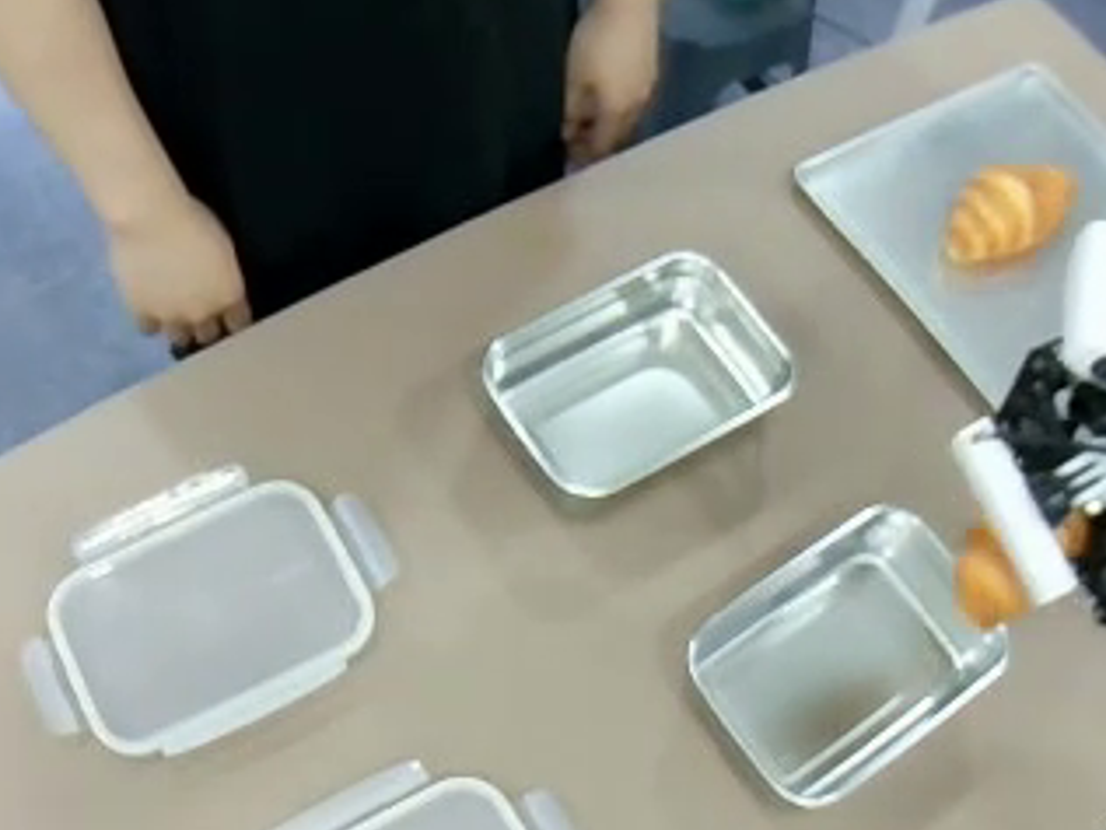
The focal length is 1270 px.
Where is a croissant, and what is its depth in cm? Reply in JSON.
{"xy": [1006, 208], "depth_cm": 85.5}
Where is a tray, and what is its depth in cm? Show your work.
Pixel: (666, 362)
Edges: (515, 440), (755, 309)
Apparent size = √((755 - 515)² + (440 - 309)²) = 273 px
Physical size ≈ 18.3 cm
Distance = focal length · physical size / apparent size = 1270 · 18.3 / 273 = 85.1 cm
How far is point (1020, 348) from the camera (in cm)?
86.0
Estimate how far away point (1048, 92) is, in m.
0.961
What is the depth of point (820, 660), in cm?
76.5
